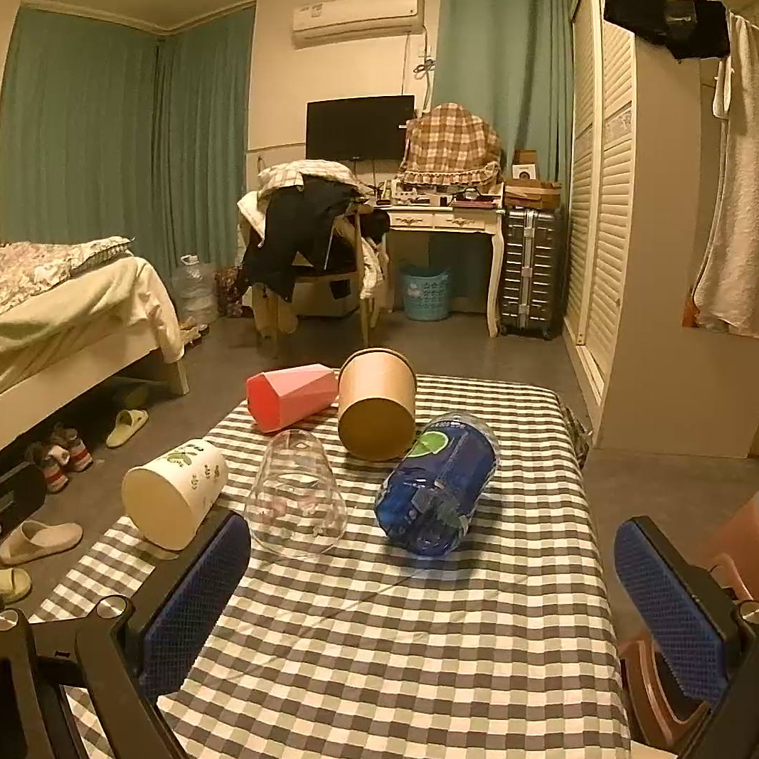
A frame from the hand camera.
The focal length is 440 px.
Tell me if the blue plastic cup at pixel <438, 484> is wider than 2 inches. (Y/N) Y
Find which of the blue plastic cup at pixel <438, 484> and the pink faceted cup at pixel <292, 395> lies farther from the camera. the pink faceted cup
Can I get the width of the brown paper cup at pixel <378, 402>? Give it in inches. 2.8 inches
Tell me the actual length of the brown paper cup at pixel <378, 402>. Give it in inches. 4.7 inches
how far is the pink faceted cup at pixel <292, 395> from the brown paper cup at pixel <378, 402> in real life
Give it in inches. 4.4 inches
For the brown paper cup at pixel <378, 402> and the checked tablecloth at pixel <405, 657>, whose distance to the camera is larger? the brown paper cup
